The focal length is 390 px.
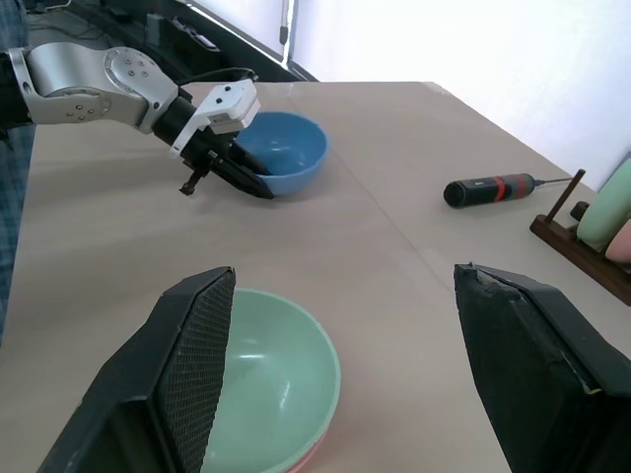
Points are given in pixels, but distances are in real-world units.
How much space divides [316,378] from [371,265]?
16.6 centimetres

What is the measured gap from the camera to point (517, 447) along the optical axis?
0.07 m

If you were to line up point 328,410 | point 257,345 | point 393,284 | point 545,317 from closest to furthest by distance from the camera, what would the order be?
point 545,317 < point 328,410 < point 257,345 < point 393,284

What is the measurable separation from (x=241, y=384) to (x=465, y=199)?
0.36 metres

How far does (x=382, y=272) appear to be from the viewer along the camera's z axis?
1.346ft

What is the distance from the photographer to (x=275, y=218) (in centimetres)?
44.6

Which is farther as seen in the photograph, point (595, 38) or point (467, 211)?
point (595, 38)

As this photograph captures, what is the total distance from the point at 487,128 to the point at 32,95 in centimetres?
72.0

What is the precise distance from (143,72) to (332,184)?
0.25m

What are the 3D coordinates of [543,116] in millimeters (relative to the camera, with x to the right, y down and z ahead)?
(536, -276, 883)

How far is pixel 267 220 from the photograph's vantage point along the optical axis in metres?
0.44

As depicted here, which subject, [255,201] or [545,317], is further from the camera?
[255,201]

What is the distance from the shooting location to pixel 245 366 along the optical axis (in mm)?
299

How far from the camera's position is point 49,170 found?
44.3 cm

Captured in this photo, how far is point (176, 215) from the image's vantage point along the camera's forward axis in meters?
0.42

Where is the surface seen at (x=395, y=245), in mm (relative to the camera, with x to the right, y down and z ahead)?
(99, 10, 447)

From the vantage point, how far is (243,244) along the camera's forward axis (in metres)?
0.41

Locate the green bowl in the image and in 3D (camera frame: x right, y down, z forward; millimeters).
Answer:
[261,395], at (-35, 118, 289)
